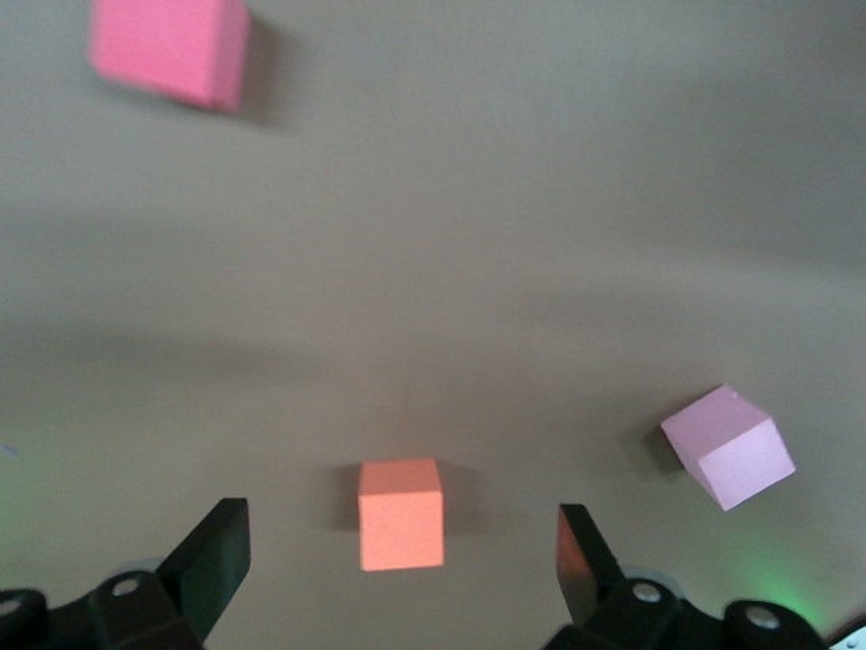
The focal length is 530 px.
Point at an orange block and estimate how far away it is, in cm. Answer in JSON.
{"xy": [401, 515], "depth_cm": 38.4}
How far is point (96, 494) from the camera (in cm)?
42.6
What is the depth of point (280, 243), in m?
0.37
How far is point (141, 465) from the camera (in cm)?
42.0
